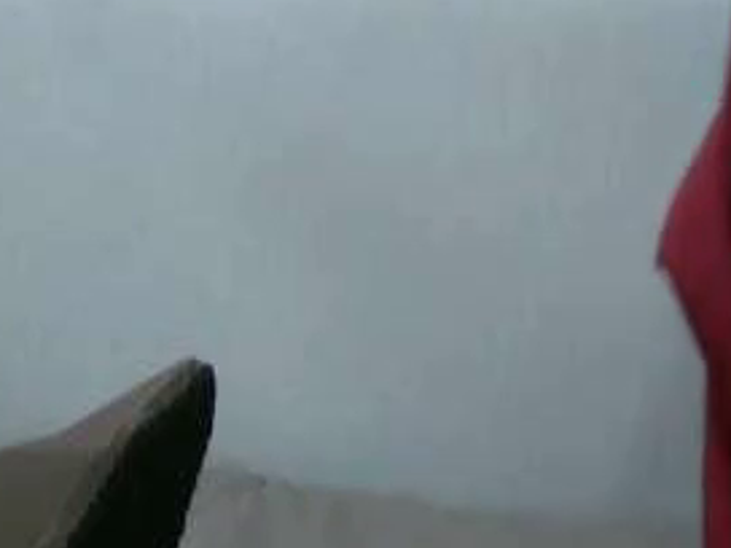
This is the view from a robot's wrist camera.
How far into the scene is the point at <358, 490>, counting from the camera, in centimeters? Just the number.
=> 69.8
Where along the depth axis is the point at <557, 299>, counting from the camera, in centimeters? Just the number.
=> 64.2
camera to the point at <415, 514> distance pls
Measure in centimeters. Just the number.
=> 66.3
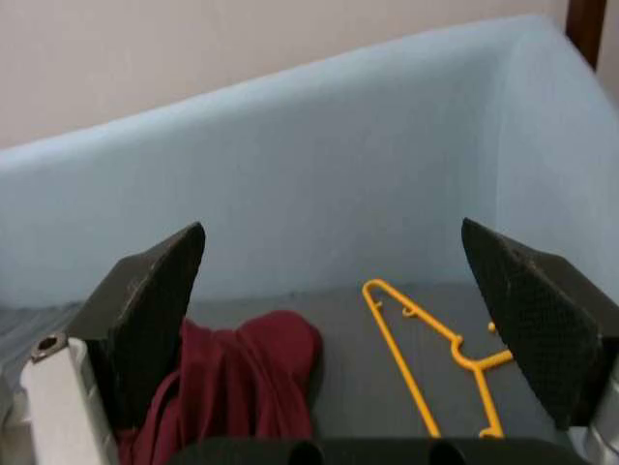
How far into the scene is the point at <46, 272>, counting from the camera, in centimeters? Just the number.
=> 91.4
Where along the depth axis is the point at <276, 57>, counting from the camera, in centimeters? Just the number.
=> 75.4
camera to the point at <255, 186> distance pls
Measure in centimeters. Just the number.
=> 65.3
